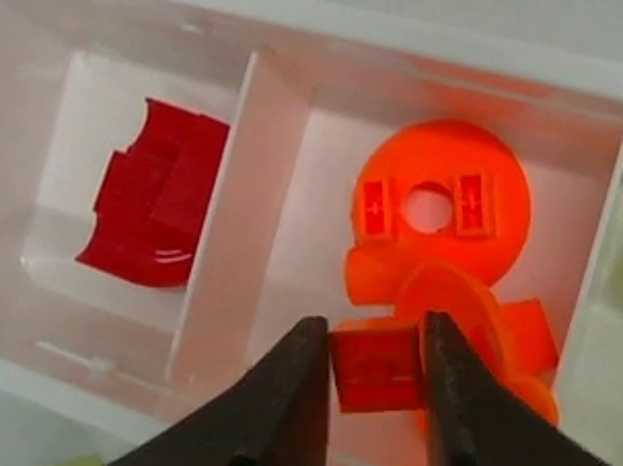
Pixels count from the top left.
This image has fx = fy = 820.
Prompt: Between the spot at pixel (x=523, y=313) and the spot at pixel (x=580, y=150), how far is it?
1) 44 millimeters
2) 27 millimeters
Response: 1) 44 millimeters

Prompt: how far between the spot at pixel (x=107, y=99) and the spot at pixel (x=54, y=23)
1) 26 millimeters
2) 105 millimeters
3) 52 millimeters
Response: 1) 26 millimeters

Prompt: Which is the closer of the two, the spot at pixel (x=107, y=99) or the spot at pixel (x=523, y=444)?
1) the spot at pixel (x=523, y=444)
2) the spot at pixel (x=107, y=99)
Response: 1) the spot at pixel (x=523, y=444)

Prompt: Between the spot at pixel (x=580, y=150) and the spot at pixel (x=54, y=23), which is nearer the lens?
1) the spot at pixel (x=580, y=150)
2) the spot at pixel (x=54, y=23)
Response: 1) the spot at pixel (x=580, y=150)

